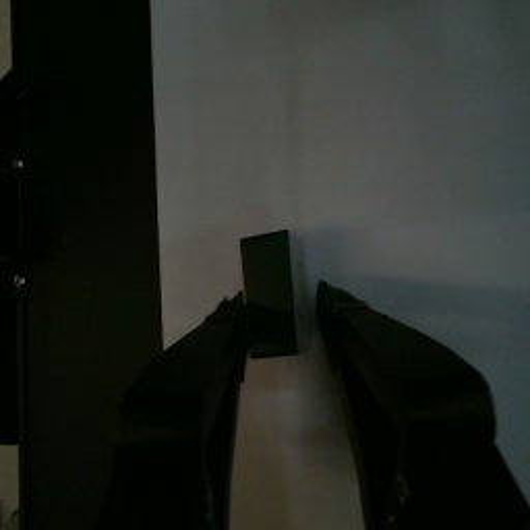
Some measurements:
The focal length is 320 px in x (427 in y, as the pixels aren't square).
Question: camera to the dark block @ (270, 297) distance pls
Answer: 122 millimeters

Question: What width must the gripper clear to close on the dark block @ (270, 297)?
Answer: 18 millimeters

